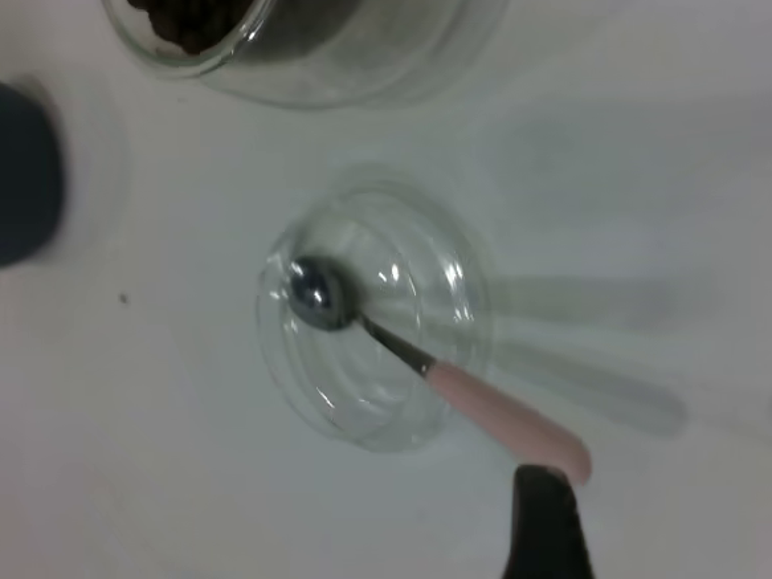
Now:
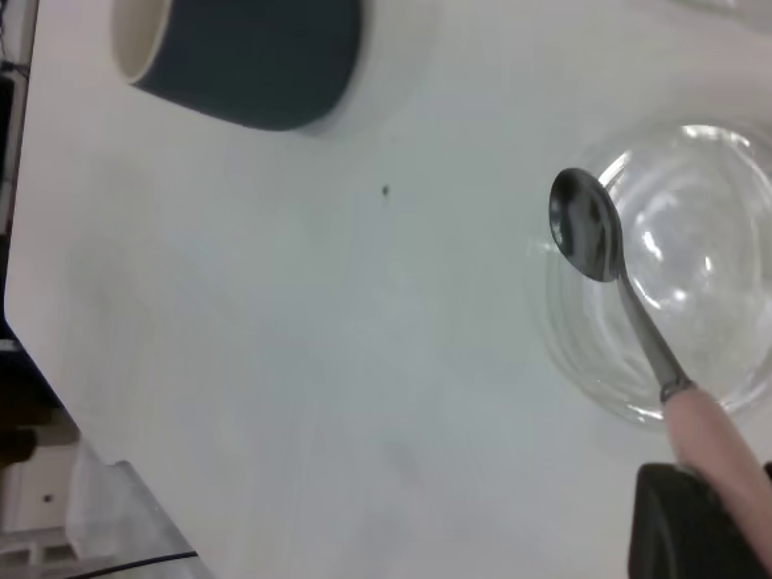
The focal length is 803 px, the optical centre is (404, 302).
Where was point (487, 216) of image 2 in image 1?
[222, 303]
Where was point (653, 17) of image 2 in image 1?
[303, 111]
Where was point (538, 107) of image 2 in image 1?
[236, 201]
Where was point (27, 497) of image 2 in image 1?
out of view
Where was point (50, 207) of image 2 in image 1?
out of view
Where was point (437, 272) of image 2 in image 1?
[192, 364]
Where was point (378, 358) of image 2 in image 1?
[161, 459]
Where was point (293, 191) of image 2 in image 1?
[36, 322]
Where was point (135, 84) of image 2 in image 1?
out of view
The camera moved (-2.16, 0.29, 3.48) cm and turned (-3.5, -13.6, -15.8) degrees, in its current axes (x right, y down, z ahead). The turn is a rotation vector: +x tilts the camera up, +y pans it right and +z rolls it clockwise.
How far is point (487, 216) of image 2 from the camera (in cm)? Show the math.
Same point in image 1: (222, 303)
Lens distortion: small
Without the rotation = (222, 303) rotated by (3.5, 13.6, 15.8) degrees = (426, 232)
Disparity in x = 426 - 487 = -61 px
Pixels from centre = 426 - 404 = 22 px
Depth = (focal length × move right - pixels from centre × move ahead) / disparity = (803 × (-2.16) - 22 × 3.48) / (-61) = (-1734.48 - 76.56) / (-61) = -1811.04 / (-61) = 29.7 cm
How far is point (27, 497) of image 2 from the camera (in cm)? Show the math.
Same point in image 1: out of view, so can't triangulate
Depth by eye ≈ 340.4 cm
